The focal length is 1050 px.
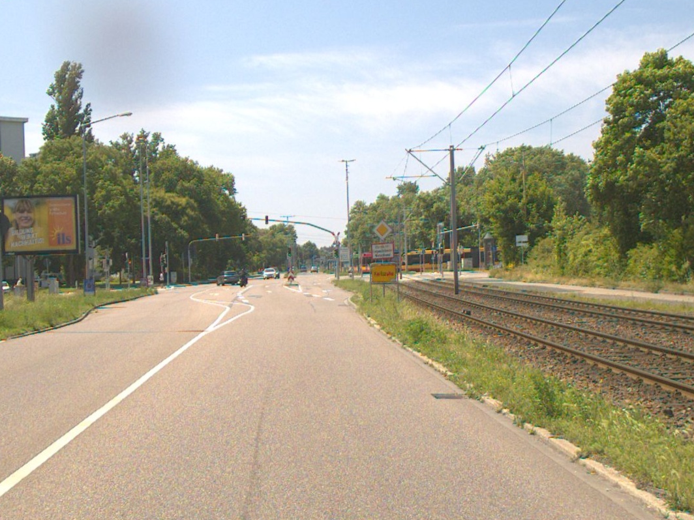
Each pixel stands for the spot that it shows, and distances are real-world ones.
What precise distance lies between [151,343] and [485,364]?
8535 millimetres

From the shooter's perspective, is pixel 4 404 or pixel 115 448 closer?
pixel 115 448

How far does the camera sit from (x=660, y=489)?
7.35 m

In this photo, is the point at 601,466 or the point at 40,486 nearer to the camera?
the point at 40,486

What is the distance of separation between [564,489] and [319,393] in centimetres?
615

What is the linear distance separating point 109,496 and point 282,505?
1213mm

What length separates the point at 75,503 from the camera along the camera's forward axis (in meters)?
6.97

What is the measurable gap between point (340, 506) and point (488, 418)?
4555 millimetres

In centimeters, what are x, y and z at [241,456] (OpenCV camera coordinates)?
(-89, 159, 889)

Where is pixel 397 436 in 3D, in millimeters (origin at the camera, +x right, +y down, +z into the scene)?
(483, 1625, 10172)

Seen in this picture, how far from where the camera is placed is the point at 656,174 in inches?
2027

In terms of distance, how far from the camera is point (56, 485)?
7.62 m

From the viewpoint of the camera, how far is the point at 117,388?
1379cm

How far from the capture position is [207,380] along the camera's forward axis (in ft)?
48.9

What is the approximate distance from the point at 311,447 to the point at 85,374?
7328 millimetres

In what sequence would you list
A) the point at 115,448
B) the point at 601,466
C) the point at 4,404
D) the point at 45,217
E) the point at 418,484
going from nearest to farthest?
the point at 418,484, the point at 601,466, the point at 115,448, the point at 4,404, the point at 45,217

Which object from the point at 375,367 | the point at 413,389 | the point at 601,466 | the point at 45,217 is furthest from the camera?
the point at 45,217

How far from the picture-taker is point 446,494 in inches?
295

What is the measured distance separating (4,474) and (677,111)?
155ft

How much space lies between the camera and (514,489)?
765 cm

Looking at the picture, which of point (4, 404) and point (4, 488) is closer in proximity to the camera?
point (4, 488)

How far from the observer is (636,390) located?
513 inches

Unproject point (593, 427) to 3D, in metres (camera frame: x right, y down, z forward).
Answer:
(2.25, 1.47, 9.73)
